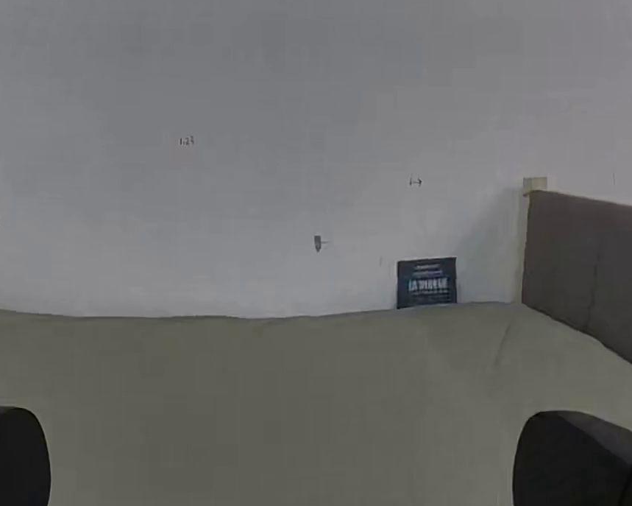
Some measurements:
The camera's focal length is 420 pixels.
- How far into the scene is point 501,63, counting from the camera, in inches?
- Estimated at 41.7 in.
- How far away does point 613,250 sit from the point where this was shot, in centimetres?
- Point 613,250 sits about 71.9 cm away.
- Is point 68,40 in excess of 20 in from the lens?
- Yes.
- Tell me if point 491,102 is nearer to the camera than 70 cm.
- No.
